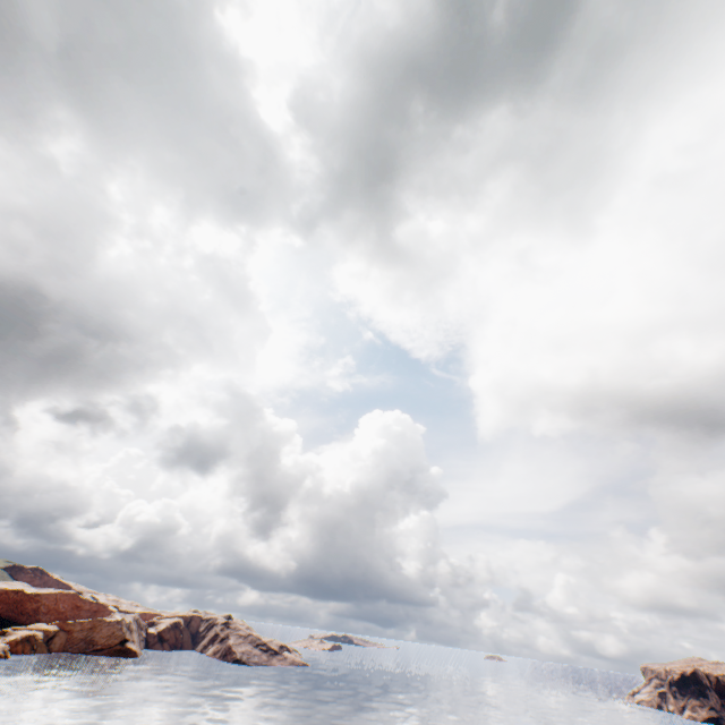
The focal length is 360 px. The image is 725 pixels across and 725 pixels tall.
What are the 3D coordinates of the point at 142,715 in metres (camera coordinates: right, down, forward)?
(-30.60, 49.01, 50.34)

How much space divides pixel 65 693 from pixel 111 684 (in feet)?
35.8

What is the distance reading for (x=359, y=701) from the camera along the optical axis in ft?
249

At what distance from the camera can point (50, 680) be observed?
203 ft

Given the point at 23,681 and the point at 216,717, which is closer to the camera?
the point at 216,717

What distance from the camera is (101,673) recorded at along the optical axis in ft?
235

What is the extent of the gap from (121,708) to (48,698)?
35.8ft

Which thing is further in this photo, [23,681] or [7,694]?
[23,681]

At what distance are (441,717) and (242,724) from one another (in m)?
41.8

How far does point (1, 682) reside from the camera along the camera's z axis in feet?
188

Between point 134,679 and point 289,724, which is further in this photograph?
point 134,679

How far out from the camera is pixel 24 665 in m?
70.0

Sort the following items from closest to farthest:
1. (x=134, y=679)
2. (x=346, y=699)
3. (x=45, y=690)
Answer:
(x=45, y=690), (x=134, y=679), (x=346, y=699)

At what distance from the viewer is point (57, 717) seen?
45.5m

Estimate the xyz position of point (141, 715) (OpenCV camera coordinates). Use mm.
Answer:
(-30719, 48946, 50281)

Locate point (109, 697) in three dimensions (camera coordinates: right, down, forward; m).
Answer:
(-39.55, 52.29, 56.62)

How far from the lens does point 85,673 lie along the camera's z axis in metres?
69.8

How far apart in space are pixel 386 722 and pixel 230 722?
27.6 m

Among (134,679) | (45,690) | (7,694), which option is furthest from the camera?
(134,679)

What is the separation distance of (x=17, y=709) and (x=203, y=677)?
42.2m

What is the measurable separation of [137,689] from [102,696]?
331 inches

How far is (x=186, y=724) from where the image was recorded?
4891 centimetres

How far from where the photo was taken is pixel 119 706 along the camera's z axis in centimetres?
5297
